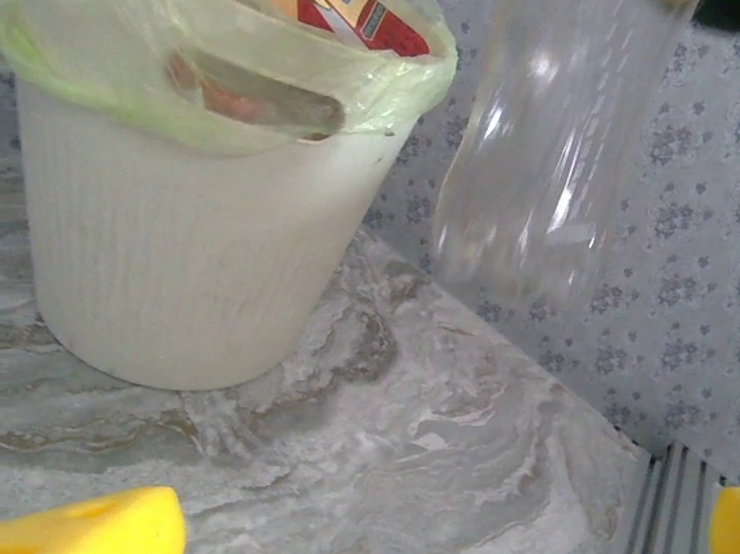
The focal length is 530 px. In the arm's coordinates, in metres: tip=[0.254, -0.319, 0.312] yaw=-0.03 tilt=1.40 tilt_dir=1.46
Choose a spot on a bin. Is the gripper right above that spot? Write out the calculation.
Bin: pixel (175, 264)
Spot straight below the gripper: below the picture
Offset right in the picture ~ -0.115 m
Offset up in the picture ~ 0.227 m
Picture right, in the arm's axes = (cos(yaw), sin(yaw)) = (cos(-0.03), sin(-0.03)) = (1.000, -0.030)
Picture up, in the arm's axes = (-sin(yaw), cos(yaw)) = (0.030, 1.000)
Move = offset right * picture right + offset up * picture up = -0.115 * (1.000, -0.030) + 0.227 * (0.030, 1.000) = (-0.108, 0.230) m
Target = tip + move = (0.254, -0.319) + (-0.108, 0.230) = (0.146, -0.089) m
Length of the move = sqrt((-0.108)**2 + 0.230**2) = 0.254 m
Lined up (within 0.02 m)? 0.254 >= 0.02, so no
